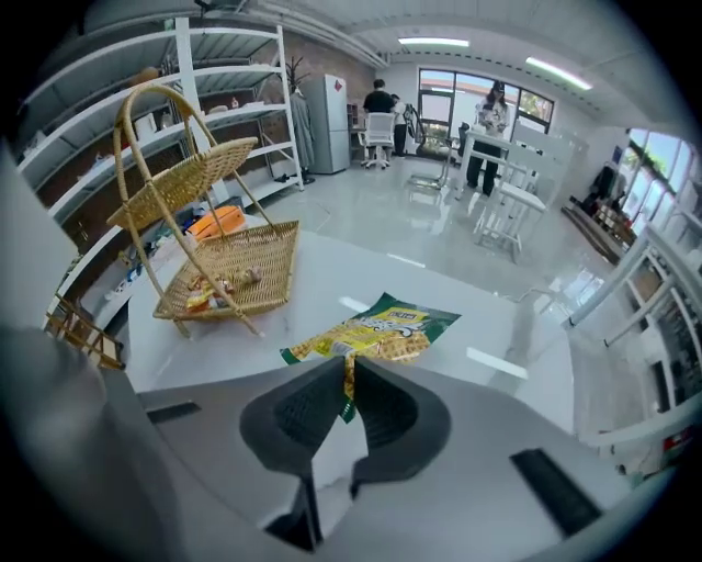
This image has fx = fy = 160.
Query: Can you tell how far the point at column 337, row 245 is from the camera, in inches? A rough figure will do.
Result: 14 in
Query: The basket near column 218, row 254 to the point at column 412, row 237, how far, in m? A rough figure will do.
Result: 1.12 m
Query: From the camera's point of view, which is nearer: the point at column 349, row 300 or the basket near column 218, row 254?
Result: The point at column 349, row 300
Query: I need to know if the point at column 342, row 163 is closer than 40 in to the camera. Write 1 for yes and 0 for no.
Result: 0
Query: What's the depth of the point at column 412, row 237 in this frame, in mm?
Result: 1124 mm
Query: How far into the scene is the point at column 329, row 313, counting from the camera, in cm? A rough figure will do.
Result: 24 cm
